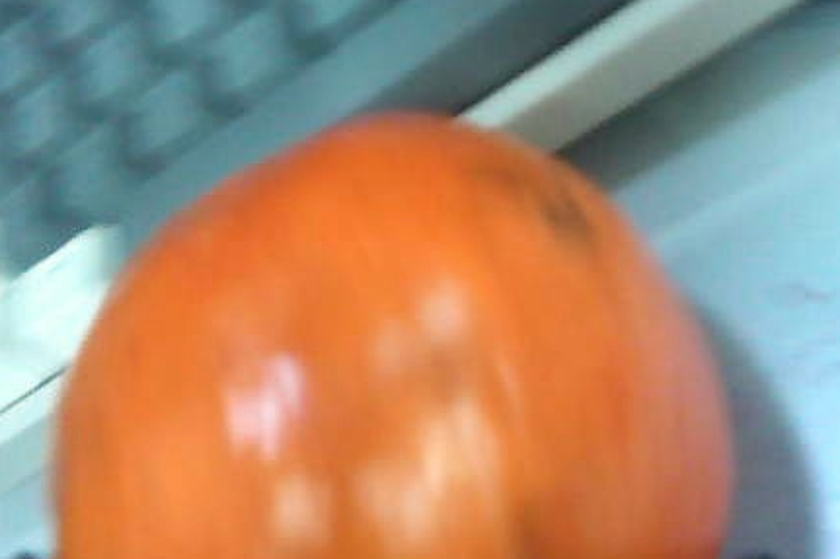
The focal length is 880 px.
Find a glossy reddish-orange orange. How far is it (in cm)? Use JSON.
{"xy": [394, 404], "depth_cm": 7.7}
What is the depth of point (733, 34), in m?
0.13
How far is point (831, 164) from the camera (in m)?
0.14
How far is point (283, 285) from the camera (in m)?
0.08
